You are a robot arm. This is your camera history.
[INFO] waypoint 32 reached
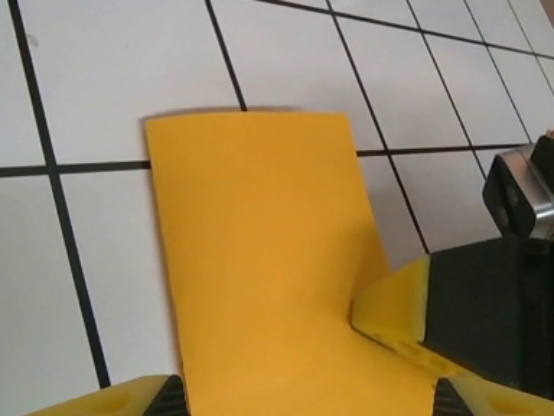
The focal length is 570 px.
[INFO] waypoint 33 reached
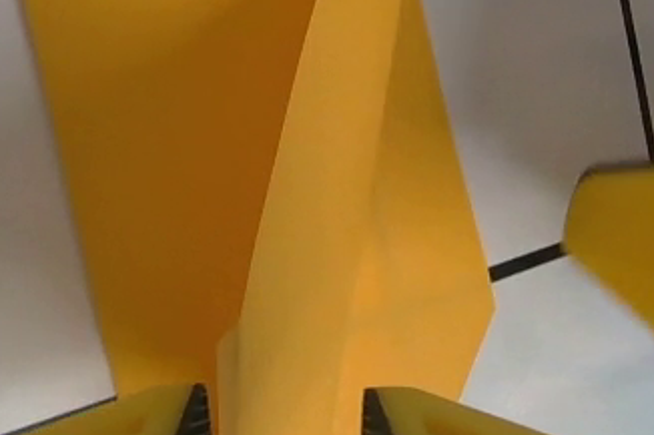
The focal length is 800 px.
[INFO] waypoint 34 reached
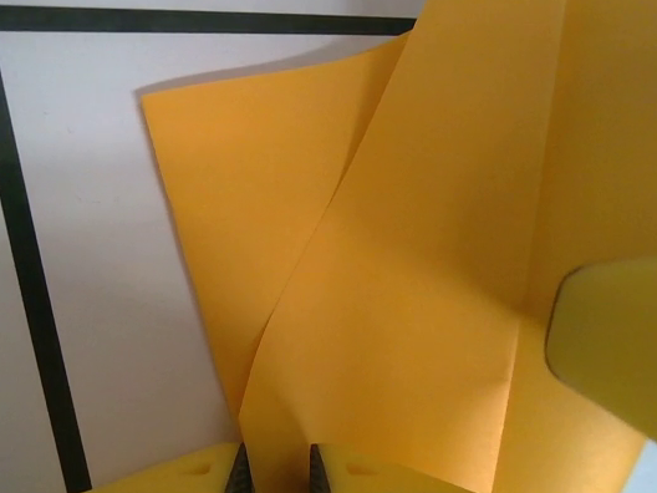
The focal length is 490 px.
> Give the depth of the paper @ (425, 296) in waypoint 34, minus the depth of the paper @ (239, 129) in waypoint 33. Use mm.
-61mm
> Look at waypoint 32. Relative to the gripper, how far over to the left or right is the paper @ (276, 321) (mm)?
13mm to the left
